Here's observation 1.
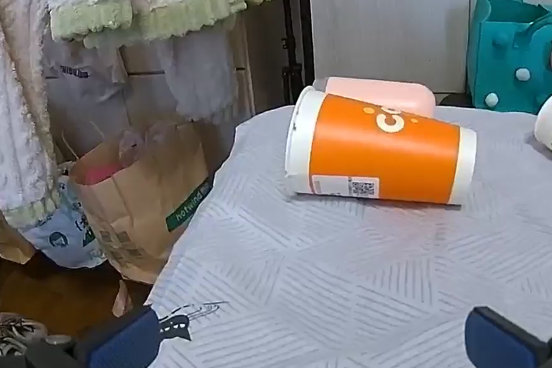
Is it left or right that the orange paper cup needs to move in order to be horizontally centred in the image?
left

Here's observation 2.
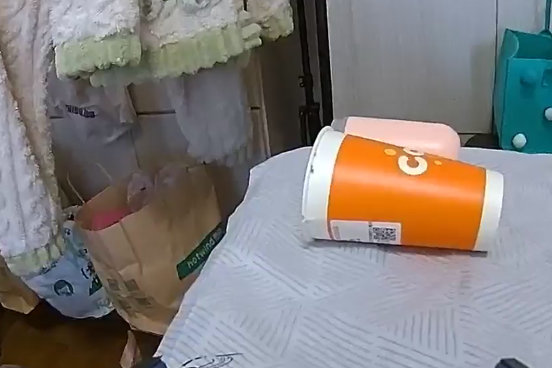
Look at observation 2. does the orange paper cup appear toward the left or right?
right

